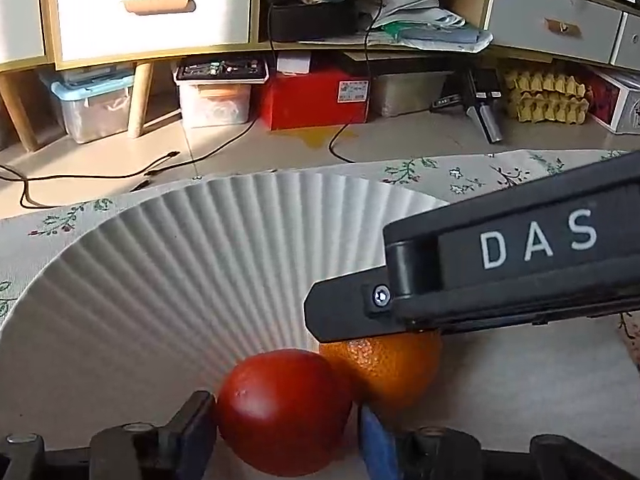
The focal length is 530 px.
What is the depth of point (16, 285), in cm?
21.7
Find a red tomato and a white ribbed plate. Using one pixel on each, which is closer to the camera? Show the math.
Red tomato: pixel (284, 402), depth ≈ 13.5 cm
White ribbed plate: pixel (196, 280), depth ≈ 19.3 cm
Compare the depths: 13.5 < 19.3
Closer to the camera: red tomato
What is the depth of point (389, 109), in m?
1.146
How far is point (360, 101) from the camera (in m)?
1.076
